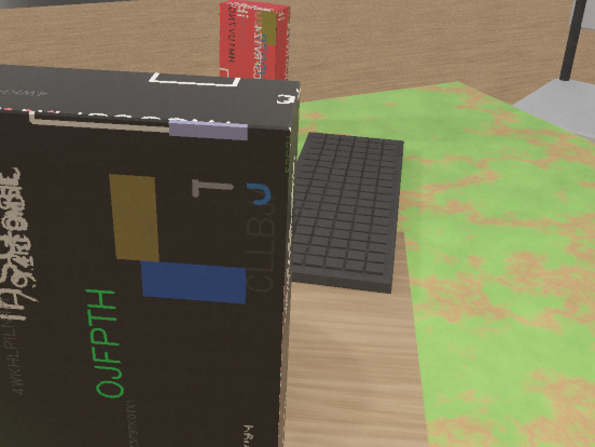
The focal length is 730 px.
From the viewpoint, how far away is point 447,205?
85.0 centimetres

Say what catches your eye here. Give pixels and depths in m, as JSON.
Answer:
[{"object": "keyboard", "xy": [346, 212], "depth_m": 0.787}]

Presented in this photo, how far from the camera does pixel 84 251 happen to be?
0.861 feet

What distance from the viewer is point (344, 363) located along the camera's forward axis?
591 millimetres

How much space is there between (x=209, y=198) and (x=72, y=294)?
0.07 metres

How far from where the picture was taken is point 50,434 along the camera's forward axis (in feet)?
1.01

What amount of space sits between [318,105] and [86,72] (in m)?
0.88

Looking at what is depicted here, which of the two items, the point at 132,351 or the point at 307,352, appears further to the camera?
the point at 307,352

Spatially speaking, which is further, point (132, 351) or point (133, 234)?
point (132, 351)

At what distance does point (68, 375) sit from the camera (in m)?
0.29

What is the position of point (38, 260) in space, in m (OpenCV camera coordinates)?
(-0.095, 0.014, 0.266)

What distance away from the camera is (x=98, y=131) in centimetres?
24.0

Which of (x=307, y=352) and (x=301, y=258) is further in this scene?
(x=301, y=258)

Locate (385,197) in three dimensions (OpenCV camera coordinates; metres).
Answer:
(0.099, -0.030, 0.824)

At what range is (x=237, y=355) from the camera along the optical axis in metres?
0.28

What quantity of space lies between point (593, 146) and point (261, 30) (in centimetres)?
49.1

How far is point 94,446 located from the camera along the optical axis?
1.012ft

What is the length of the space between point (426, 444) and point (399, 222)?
0.33m
